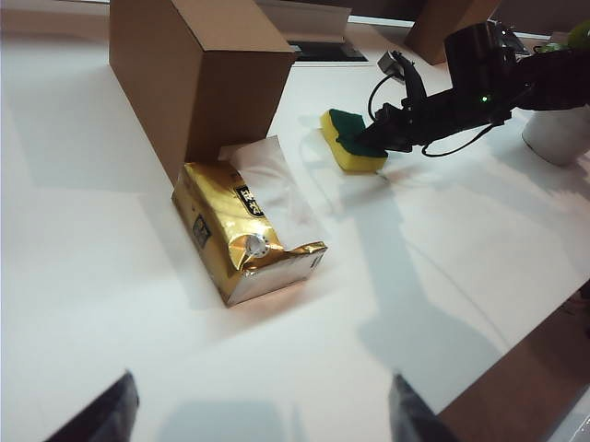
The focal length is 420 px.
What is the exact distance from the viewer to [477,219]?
0.640 metres

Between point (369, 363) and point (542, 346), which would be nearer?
point (369, 363)

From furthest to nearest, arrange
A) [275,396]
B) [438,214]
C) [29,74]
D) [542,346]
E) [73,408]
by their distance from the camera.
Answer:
[542,346], [438,214], [29,74], [275,396], [73,408]

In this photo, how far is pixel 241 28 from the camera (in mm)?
367

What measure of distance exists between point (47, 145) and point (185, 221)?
16.3 cm

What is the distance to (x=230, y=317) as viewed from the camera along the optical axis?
0.383 m

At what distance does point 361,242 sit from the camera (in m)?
0.511

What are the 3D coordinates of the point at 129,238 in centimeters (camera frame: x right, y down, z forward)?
(-16.4, 1.6, 39.6)

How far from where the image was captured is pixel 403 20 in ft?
3.421

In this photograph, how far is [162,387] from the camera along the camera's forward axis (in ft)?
1.066

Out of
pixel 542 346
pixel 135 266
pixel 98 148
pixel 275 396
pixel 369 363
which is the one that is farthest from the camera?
pixel 542 346

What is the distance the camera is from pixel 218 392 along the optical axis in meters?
0.337

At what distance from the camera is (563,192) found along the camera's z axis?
2.668 ft

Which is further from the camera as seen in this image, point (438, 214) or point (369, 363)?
point (438, 214)

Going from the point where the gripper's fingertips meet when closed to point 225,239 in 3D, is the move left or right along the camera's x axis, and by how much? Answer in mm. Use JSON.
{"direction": "left", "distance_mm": 60}

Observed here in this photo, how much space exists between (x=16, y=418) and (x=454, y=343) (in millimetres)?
405

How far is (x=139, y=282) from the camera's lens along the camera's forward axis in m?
0.372

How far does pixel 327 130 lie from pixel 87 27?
362 millimetres

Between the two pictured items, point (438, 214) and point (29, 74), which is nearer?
point (29, 74)

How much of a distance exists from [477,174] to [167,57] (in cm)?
55.4

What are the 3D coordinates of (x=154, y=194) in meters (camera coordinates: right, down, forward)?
(-0.156, -0.029, 0.440)

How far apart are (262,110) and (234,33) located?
77 mm

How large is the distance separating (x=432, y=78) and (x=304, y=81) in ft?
1.199

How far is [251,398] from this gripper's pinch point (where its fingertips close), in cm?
27.3

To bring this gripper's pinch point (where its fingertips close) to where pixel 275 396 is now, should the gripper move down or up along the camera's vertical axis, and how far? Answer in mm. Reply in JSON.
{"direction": "down", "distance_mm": 109}

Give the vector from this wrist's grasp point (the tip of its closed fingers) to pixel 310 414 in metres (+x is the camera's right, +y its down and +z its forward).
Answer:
(0.015, 0.124, 0.259)

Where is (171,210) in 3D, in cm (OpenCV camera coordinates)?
(-13.7, -1.2, 43.5)
